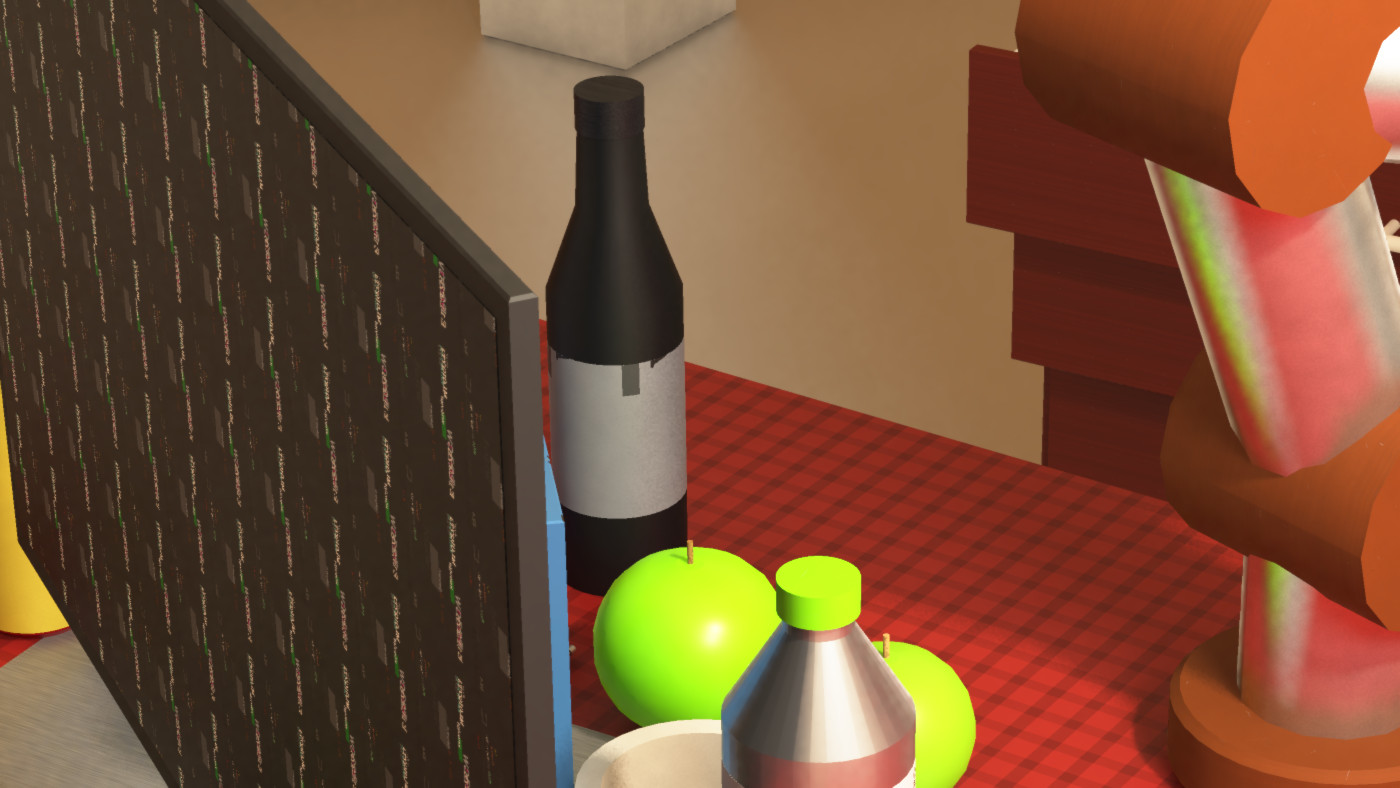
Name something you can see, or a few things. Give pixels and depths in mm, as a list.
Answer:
- bottle (818, 695): 1343 mm

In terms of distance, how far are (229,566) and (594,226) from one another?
0.40 m

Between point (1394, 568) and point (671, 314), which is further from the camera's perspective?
point (671, 314)

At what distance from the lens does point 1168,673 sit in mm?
1636

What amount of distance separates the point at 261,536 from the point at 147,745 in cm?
24.7

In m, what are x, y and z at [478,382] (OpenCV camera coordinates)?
(-0.057, -0.003, 0.992)

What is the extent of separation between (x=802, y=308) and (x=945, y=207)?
311 millimetres

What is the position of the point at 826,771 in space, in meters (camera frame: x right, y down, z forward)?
(0.044, 0.132, 1.343)

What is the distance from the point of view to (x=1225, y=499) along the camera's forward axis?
4.913 feet

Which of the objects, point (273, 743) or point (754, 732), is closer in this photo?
point (273, 743)

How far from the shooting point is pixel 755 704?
1.35 metres

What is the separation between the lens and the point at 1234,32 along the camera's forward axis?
4.281 feet

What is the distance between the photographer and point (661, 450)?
1675mm

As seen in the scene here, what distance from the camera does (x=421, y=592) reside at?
1.08m

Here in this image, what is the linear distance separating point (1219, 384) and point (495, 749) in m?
0.51

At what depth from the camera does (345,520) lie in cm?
113.3

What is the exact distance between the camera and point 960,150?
4500 mm

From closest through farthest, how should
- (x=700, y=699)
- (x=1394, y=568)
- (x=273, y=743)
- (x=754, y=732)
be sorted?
(x=273, y=743) → (x=754, y=732) → (x=1394, y=568) → (x=700, y=699)
